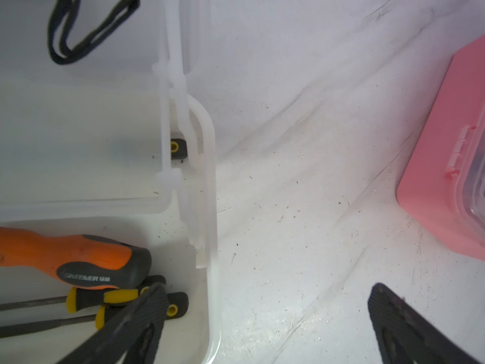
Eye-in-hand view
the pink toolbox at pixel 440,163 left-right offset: right 181 mm
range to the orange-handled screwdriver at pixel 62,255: 129 mm
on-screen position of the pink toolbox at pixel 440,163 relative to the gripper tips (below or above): above
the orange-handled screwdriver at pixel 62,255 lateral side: left
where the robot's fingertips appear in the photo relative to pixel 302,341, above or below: above
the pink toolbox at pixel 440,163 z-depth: 217 mm
